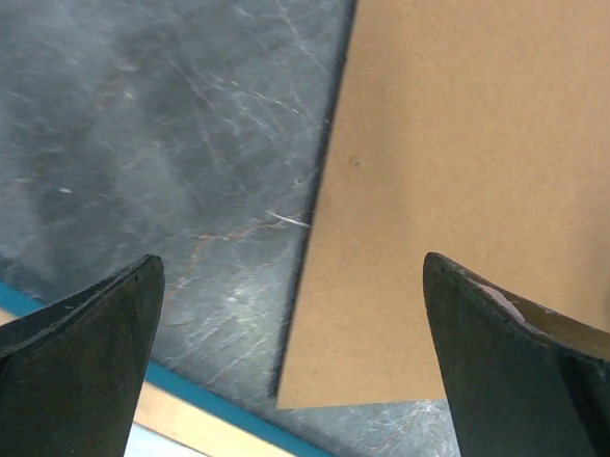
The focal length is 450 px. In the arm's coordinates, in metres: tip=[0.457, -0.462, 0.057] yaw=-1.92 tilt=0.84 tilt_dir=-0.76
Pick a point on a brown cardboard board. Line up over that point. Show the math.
Brown cardboard board: pixel (533, 109)
Where the gripper would land: (254, 243)
Gap right in the picture ~ 0.152 m
Gap up in the picture ~ 0.059 m
Picture right, in the arm's axes = (cos(yaw), sin(yaw)) = (cos(-1.92), sin(-1.92)) = (-0.342, -0.940)
Picture up, in the arm's axes = (-sin(yaw), cos(yaw)) = (0.940, -0.342)
Move = gap right * picture right + gap up * picture up = 0.152 * (-0.342, -0.940) + 0.059 * (0.940, -0.342) = (0.003, -0.163) m
Goal = tip + move = (0.457, -0.462) + (0.003, -0.163) = (0.460, -0.625) m
Length of the move = sqrt(0.003**2 + (-0.163)**2) = 0.163 m
Already lined up (within 0.02 m)? 0.163 >= 0.02, so no
